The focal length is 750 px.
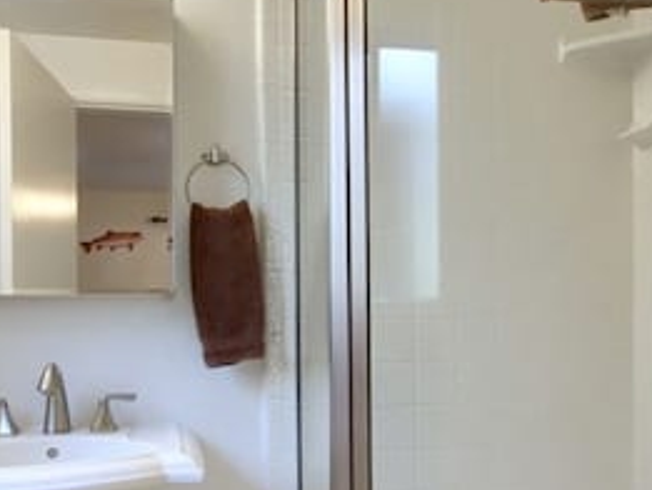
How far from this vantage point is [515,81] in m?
1.82

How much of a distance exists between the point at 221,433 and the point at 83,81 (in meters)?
0.86

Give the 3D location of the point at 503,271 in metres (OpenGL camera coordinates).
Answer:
(0.44, -0.07, -1.82)

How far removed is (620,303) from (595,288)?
0.08 meters

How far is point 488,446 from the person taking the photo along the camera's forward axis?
179cm

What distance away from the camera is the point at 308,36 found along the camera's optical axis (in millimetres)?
1743

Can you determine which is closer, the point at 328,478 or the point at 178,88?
the point at 328,478

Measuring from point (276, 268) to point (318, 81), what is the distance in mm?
436

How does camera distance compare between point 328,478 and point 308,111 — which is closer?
point 328,478

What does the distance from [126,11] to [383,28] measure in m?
0.59

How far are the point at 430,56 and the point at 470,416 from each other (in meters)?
0.85

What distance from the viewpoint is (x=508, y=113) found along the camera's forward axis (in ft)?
6.01

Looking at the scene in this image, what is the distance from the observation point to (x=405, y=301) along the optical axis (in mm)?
1702

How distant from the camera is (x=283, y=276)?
178 cm

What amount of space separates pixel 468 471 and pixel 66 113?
125 centimetres

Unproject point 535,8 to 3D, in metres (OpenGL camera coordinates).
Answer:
(0.47, 0.51, -1.70)

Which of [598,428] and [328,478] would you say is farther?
[598,428]

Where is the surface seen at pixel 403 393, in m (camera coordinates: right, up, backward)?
(0.18, -0.35, -1.69)

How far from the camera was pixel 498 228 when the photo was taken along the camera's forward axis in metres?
1.83

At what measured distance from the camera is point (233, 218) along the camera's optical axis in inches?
68.2

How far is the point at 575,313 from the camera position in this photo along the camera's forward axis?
1800mm
